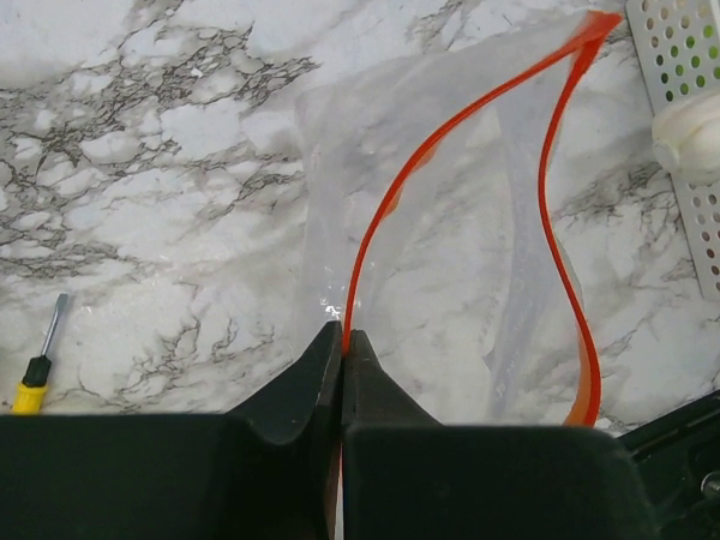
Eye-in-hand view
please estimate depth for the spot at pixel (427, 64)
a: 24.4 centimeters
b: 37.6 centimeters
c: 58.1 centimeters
b

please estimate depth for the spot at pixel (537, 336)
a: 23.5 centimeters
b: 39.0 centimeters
b

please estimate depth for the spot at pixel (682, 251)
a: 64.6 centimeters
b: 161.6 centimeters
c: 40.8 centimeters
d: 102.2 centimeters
c

